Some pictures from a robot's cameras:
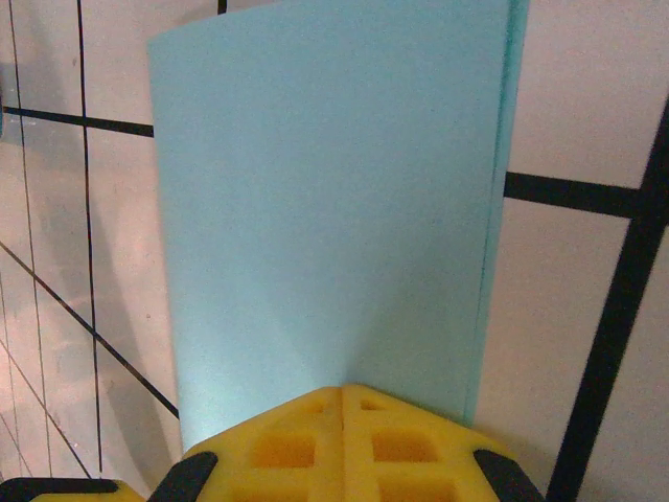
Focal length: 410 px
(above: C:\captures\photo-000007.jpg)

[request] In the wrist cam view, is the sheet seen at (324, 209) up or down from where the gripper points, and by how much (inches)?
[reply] up: 1.8
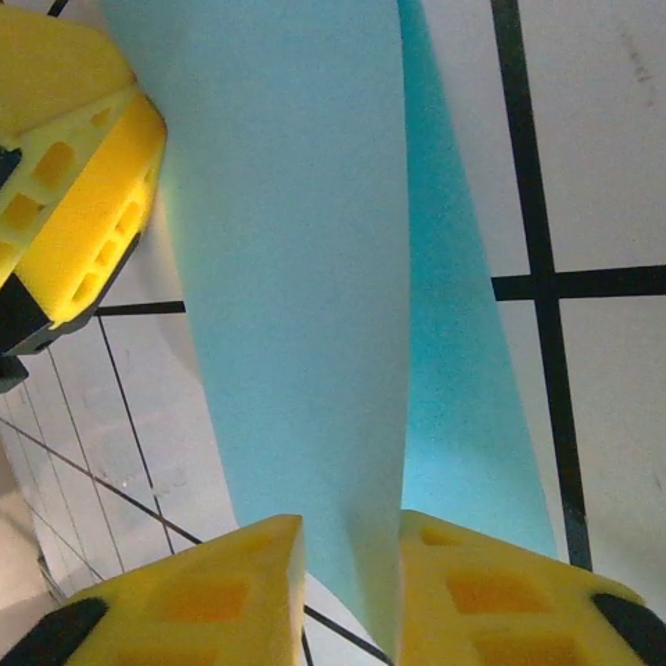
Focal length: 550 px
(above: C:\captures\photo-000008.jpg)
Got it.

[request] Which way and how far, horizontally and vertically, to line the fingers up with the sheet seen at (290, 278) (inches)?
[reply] left: 0.4, up: 1.2
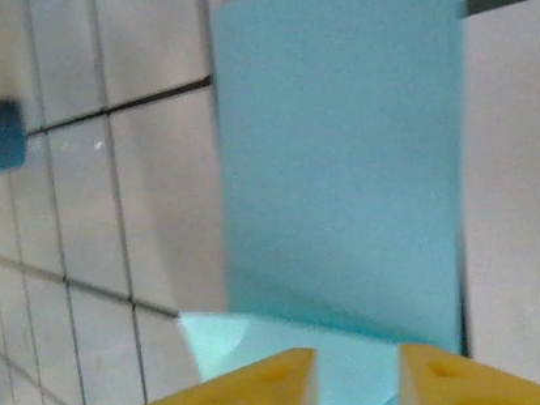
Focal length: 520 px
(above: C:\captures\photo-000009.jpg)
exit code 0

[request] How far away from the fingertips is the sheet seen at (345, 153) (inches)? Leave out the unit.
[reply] 2.9
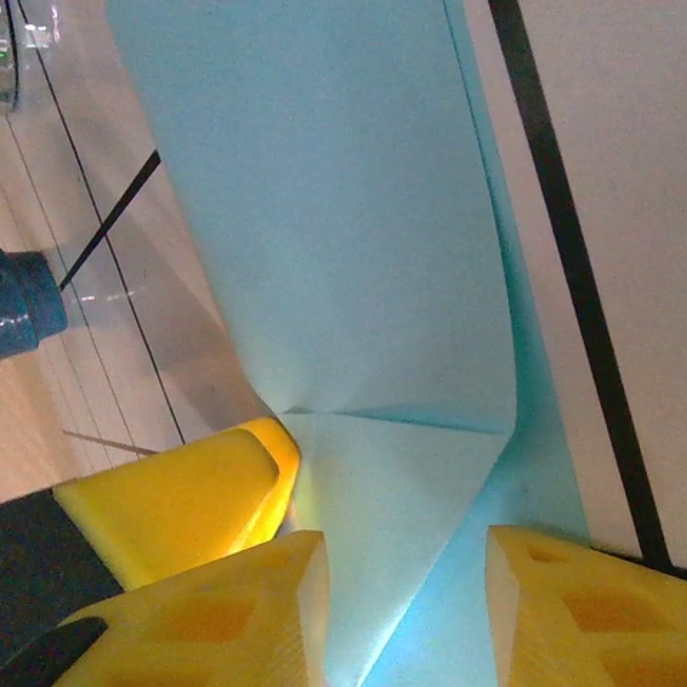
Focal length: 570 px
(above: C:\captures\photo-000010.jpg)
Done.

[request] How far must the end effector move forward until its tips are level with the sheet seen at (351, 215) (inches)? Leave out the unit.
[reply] 1.3
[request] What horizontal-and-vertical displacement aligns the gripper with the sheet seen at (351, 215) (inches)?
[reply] left: 0.4, up: 1.9
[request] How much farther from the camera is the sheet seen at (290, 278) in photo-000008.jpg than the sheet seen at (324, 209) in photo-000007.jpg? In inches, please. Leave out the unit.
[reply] 1.8
